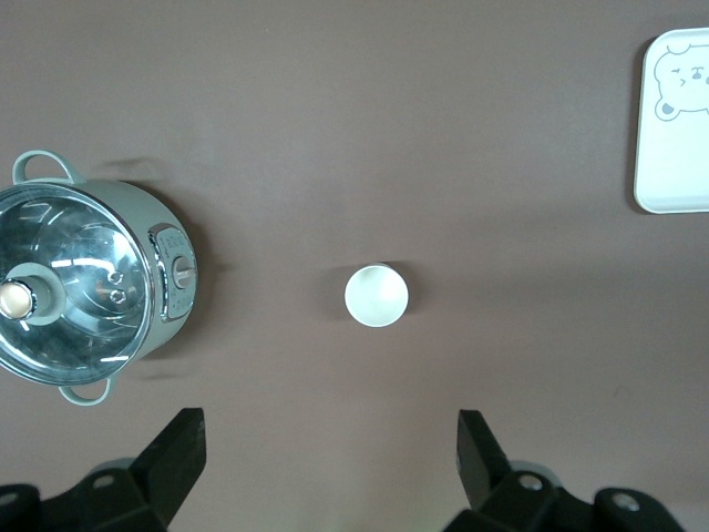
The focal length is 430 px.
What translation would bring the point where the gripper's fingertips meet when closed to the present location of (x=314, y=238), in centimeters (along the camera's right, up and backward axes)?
(-5.1, 10.7, -43.7)

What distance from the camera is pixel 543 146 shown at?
1.839ft

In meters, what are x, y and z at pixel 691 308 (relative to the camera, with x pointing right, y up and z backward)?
(0.460, -0.052, -0.586)

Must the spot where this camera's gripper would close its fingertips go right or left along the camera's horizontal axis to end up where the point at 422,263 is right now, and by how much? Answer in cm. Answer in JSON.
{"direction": "right", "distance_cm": 10.0}

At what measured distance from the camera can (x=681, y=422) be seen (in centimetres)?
61.7

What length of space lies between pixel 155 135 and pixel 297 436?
483 millimetres

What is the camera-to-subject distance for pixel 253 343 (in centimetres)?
63.5

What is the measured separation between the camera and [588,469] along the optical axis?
0.638 meters

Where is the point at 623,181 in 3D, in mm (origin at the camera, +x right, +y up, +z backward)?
(350, 118, -562)

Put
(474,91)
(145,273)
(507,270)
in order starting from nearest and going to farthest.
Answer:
1. (145,273)
2. (474,91)
3. (507,270)

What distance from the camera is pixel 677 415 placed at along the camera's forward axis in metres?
0.615

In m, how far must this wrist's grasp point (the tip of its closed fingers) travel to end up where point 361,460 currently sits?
0.546

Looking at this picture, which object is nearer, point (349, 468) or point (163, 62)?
point (163, 62)

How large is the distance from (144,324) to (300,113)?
32.9 cm

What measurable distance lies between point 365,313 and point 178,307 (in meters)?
0.235

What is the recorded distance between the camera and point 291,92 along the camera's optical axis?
0.567m

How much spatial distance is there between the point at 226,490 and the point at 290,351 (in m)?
0.263

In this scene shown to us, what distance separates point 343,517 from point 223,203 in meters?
0.520

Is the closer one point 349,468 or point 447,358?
point 447,358

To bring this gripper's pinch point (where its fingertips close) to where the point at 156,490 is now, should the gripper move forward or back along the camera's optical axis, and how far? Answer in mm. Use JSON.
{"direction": "back", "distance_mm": 46}

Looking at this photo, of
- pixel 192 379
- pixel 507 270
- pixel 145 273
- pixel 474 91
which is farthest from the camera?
pixel 192 379

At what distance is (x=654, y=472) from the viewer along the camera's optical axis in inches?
24.92

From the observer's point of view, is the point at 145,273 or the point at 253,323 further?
the point at 253,323

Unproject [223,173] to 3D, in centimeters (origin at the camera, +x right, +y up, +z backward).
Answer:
(-18.6, 13.4, -59.2)

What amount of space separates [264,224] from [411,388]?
1.047 feet

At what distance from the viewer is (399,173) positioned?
0.578 metres

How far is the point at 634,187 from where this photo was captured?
1.830ft
